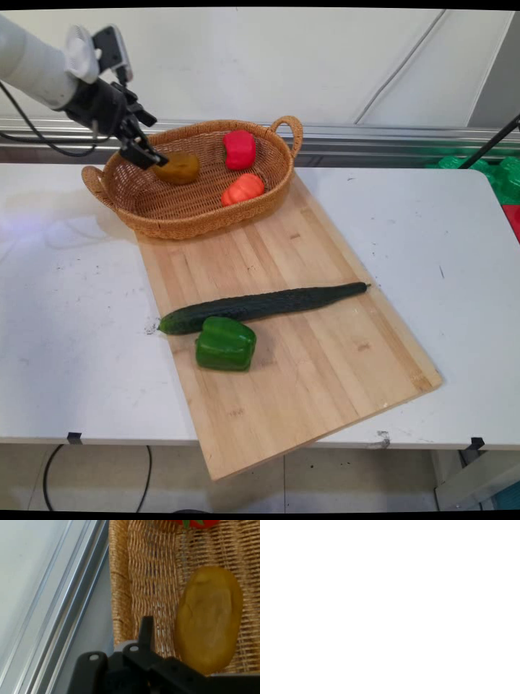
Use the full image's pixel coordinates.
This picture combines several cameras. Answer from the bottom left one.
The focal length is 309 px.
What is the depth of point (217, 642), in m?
0.24
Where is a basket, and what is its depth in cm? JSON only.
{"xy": [131, 575], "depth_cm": 29.9}
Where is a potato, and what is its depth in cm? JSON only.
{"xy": [209, 618], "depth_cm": 24.6}
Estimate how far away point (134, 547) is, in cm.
31.5
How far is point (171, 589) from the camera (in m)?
0.32
